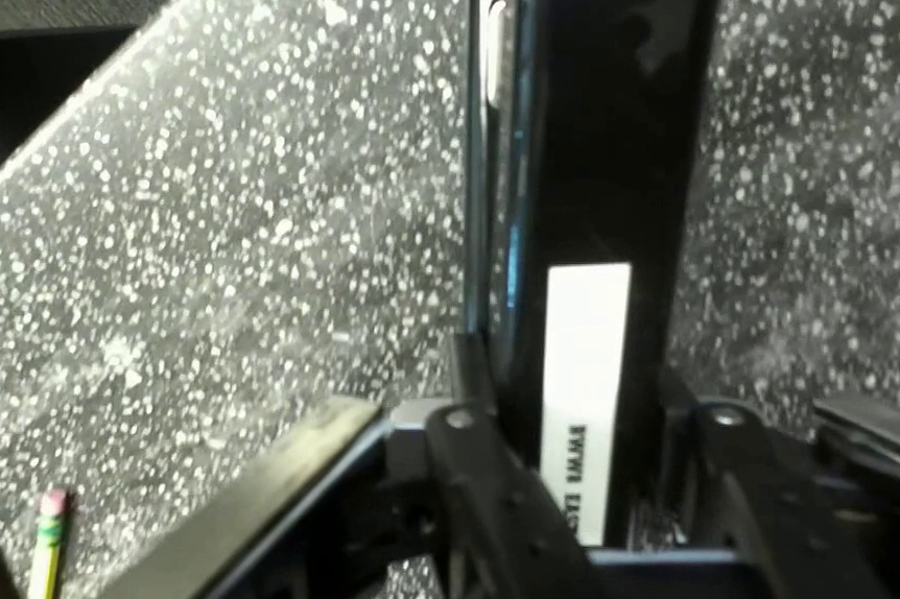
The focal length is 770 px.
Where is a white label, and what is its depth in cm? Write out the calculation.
Location: (591, 369)
Opposite edges: (542, 400), (618, 404)
Size in pixels = sqrt((618 - 542)**2 + (404 - 400)**2) = 76 px
Physical size ~ 1.3 cm
Distance from the camera = focal length * physical size / size in pixels = 770 * 1.3 / 76 = 13.2 cm
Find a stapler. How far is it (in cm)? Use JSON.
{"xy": [606, 202], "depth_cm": 11.9}
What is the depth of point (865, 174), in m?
0.209
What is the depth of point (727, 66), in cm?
20.0
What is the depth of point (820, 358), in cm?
23.0
